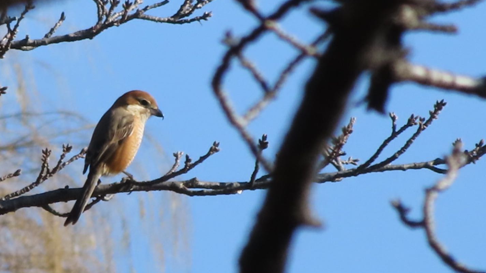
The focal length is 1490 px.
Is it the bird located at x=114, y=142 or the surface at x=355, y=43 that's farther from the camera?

bird located at x=114, y=142

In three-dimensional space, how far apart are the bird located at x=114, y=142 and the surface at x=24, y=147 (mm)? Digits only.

215

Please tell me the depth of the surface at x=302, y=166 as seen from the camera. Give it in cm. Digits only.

80

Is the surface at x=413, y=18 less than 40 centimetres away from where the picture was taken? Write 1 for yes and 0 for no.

0

